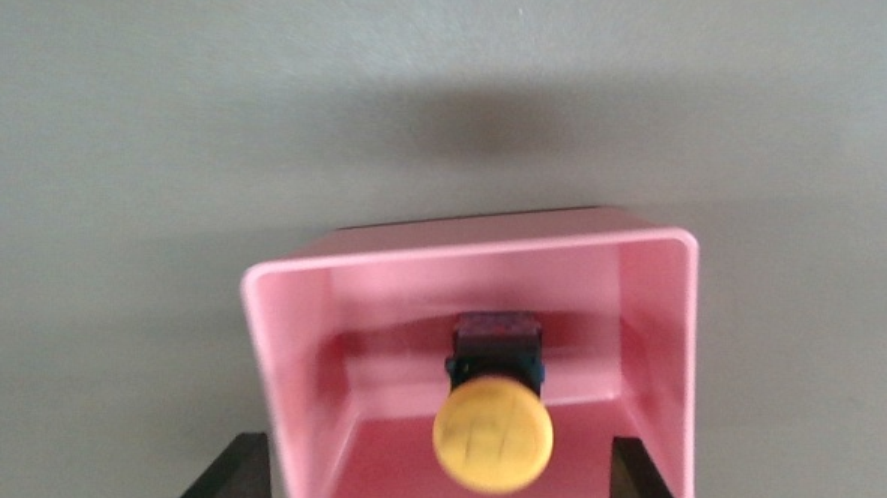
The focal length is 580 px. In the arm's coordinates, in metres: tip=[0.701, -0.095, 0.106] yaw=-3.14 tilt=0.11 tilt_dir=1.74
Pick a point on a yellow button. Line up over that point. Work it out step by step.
Yellow button: at (494, 438)
Where the gripper would land: (448, 403)
Gap right in the image ≈ 0.015 m
Gap up in the image ≈ -0.009 m
Image right, in the arm's axes = (cos(yaw), sin(yaw)) = (cos(-3.14), sin(-3.14)) = (-1.000, -0.002)
Image up, in the arm's axes = (-sin(yaw), cos(yaw)) = (0.002, -1.000)
Move = gap right · image right + gap up · image up = 0.015 · (-1.000, -0.002) + (-0.009) · (0.002, -1.000) = (-0.015, 0.009) m
New position = tip + move = (0.701, -0.095) + (-0.015, 0.009) = (0.686, -0.086) m
Length of the move = √((-0.015)² + 0.009²) = 0.017 m
Lined up to begin with (within 0.02 m)? 0.017 < 0.02, so yes
